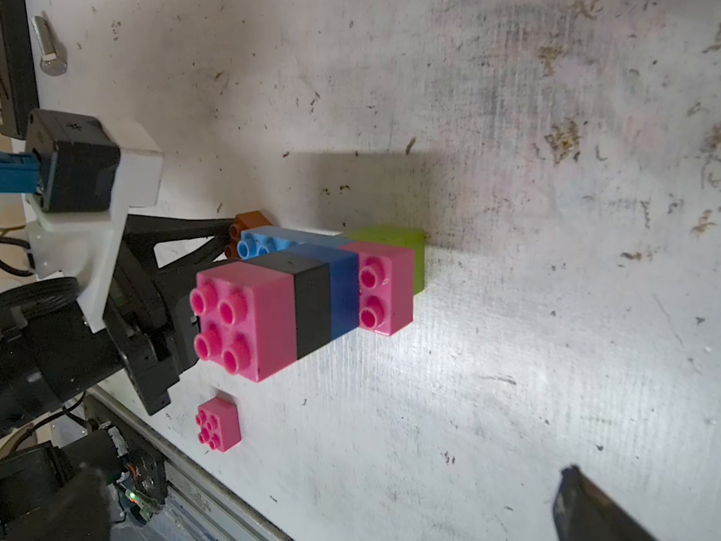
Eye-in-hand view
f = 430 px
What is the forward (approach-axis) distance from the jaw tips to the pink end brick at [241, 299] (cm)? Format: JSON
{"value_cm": 6.5}
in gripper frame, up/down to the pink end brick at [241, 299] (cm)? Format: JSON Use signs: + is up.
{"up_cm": 0.8}
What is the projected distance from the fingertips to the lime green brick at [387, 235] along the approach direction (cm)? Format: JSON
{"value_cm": 13.6}
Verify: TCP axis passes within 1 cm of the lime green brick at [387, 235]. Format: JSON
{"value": false}
